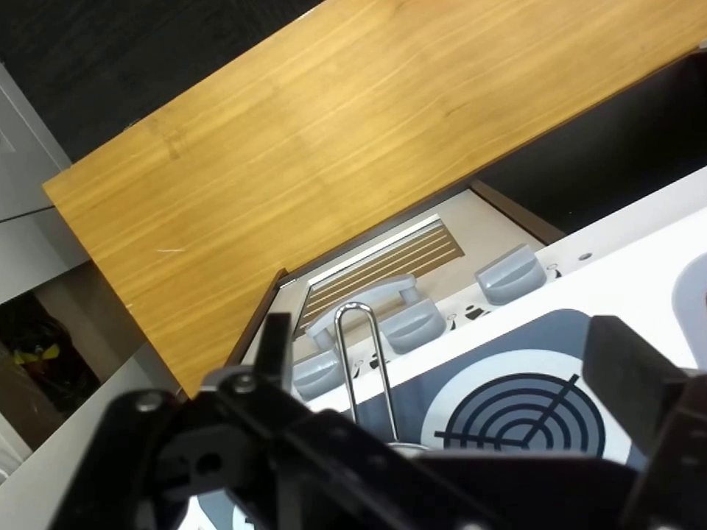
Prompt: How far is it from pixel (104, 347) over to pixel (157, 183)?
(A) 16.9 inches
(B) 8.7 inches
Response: (A) 16.9 inches

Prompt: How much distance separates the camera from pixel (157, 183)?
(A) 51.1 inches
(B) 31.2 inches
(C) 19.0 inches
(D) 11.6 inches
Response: (B) 31.2 inches

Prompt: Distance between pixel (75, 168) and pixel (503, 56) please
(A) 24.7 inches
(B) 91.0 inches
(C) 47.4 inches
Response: (A) 24.7 inches

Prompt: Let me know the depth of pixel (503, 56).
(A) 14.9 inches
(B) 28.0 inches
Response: (B) 28.0 inches

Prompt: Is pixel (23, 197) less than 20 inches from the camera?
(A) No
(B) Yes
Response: (A) No

